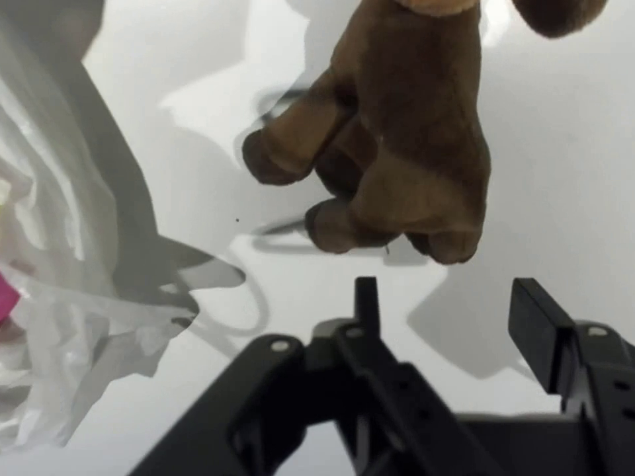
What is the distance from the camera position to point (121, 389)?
1.164ft

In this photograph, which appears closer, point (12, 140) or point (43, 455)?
point (12, 140)

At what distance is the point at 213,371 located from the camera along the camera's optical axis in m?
0.346

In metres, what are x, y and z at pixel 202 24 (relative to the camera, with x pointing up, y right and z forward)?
(0.103, -0.055, 0.240)

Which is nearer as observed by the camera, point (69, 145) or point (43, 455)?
point (69, 145)

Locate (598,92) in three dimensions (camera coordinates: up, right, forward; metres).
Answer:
(0.078, 0.151, 0.250)

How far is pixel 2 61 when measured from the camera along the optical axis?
207mm

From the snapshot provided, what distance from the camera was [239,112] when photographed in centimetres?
26.0

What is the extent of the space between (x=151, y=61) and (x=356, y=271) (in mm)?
163

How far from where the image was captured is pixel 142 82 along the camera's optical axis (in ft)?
0.830

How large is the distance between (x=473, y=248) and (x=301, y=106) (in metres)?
0.113

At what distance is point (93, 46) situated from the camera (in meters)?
0.245

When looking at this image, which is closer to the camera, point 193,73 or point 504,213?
point 193,73

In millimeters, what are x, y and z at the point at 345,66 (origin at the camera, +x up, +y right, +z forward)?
(76, 13, 214)

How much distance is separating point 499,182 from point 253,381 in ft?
0.719

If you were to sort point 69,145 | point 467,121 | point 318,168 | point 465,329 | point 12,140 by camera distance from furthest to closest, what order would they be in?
point 465,329
point 318,168
point 69,145
point 12,140
point 467,121

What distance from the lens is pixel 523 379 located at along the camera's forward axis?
1.153 feet

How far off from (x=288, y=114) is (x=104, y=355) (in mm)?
155

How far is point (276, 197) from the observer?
283mm

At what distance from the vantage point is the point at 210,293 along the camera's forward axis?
315 mm

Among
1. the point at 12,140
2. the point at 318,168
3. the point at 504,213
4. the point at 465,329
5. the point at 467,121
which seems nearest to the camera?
the point at 467,121

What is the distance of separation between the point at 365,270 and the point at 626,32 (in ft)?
0.629

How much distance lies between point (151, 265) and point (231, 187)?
0.241 feet
